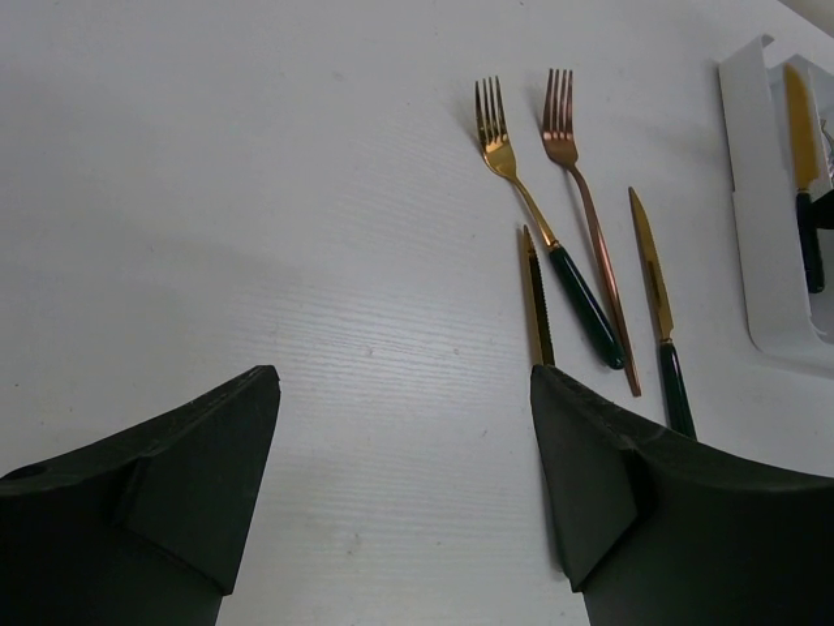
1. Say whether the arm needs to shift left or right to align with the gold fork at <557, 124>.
right
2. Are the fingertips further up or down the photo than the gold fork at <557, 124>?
down
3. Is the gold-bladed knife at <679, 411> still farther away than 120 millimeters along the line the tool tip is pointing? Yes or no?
no
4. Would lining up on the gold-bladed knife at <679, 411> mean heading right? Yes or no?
yes
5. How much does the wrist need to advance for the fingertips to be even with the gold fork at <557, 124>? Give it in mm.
about 232 millimeters
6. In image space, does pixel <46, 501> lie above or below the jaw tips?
below
